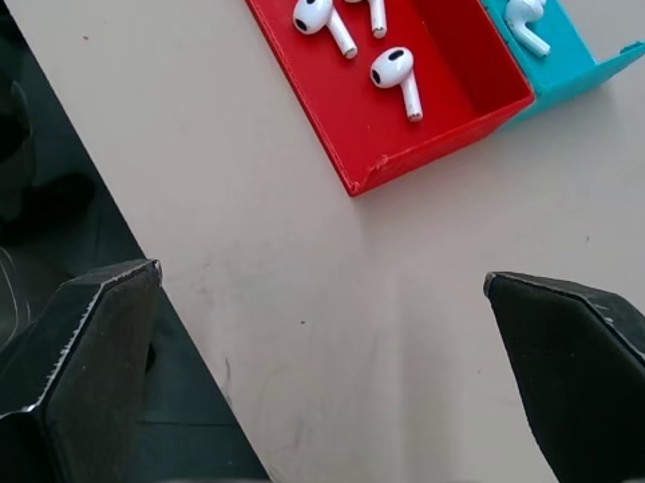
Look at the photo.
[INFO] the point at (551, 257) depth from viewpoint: 22.4 centimeters
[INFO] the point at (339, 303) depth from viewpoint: 19.4 centimeters
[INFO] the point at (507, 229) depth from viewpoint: 22.2 centimeters
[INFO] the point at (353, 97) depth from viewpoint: 21.6 centimeters
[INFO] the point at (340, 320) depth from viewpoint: 19.3 centimeters
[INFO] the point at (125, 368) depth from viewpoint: 7.9 centimeters
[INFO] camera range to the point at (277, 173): 20.2 centimeters
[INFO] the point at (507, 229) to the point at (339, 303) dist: 8.0 centimeters
